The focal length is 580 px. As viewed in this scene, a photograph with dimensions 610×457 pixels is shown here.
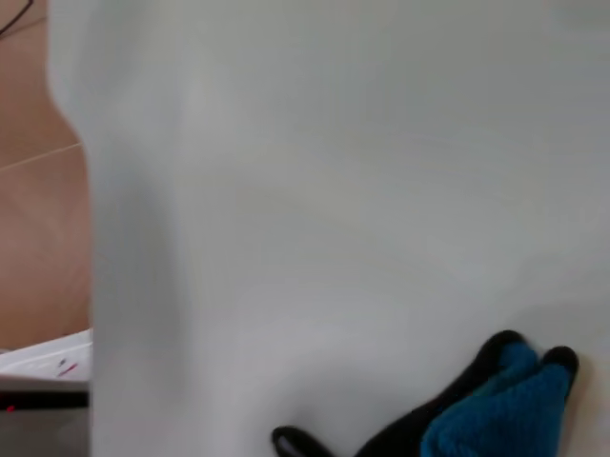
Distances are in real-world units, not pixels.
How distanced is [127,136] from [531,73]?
0.223 meters

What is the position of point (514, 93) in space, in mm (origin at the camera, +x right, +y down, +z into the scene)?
(98, -66, 280)

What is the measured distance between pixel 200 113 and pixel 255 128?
3.6 centimetres

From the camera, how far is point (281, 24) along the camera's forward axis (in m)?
0.325

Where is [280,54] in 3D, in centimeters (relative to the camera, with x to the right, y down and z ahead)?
(-1.7, -9.7, 32.1)

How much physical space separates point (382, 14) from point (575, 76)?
0.334 feet

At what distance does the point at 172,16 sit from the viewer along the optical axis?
34.4cm

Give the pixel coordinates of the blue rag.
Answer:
(505, 414)

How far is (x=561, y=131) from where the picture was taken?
27.0cm

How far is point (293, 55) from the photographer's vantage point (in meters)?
0.319

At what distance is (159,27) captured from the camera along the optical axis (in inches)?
13.61

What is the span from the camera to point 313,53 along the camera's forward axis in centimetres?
31.6

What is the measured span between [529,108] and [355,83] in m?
0.087

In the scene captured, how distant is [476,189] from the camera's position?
0.276 meters

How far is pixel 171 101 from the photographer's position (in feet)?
1.104
